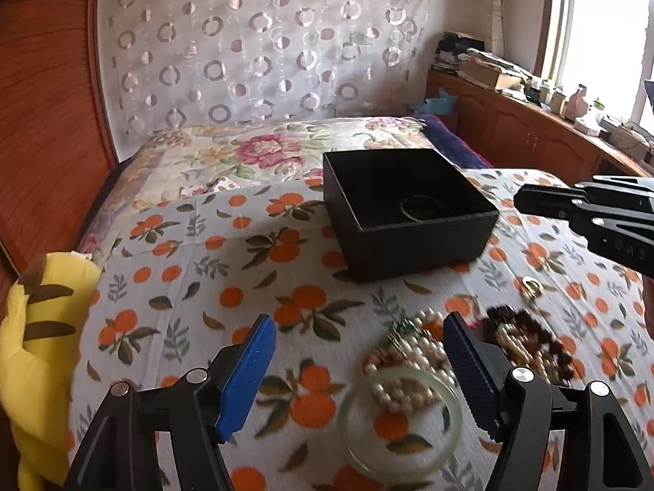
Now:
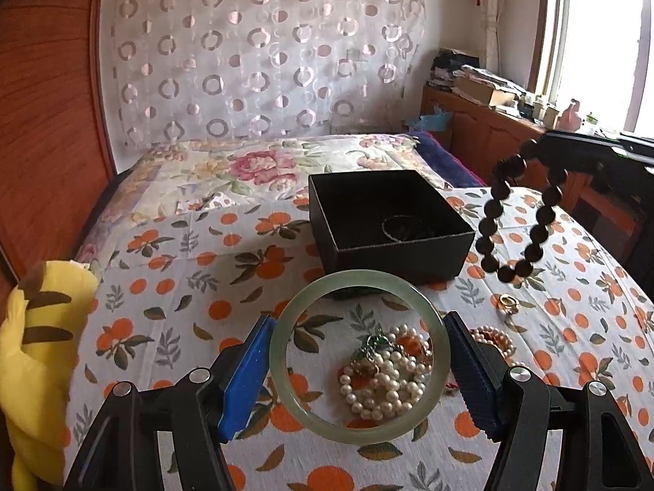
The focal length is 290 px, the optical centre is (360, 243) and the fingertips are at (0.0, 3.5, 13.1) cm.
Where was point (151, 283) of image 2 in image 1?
[156, 271]
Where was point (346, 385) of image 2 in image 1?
[372, 375]
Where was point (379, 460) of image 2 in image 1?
[408, 454]
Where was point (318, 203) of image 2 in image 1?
[335, 181]
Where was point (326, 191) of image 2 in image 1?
[342, 169]
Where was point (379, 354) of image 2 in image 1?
[406, 341]
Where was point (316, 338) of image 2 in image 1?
[337, 325]
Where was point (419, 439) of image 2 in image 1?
[449, 431]
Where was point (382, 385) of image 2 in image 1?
[411, 374]
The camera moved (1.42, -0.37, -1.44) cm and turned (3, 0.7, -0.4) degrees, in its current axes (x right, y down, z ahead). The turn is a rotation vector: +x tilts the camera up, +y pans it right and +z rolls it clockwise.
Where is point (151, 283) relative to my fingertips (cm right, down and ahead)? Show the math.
In image 1: (156, 271)
Lens distortion: too large to triangulate
Depth by eye ~ 23.0 cm
Right of the camera ~ -20.6 cm
Down from the camera ~ 4.0 cm
Offset = (right, down, depth) - fingertips = (-20.6, 4.0, 23.0) - (0.0, 3.5, 13.1) = (-20.6, 0.5, 9.9) cm
Is that point where the fingertips would close? no
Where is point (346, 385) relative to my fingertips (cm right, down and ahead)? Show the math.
In image 1: (372, 375)
Lens distortion: too large to triangulate
Depth by eye ~ 17.8 cm
Right of the camera ~ -1.0 cm
Down from the camera ~ 9.5 cm
Offset = (right, down, depth) - fingertips = (-1.0, 9.5, 17.8) - (0.0, 3.5, 13.1) = (-1.0, 6.0, 4.7) cm
Is that point where the fingertips would close? no
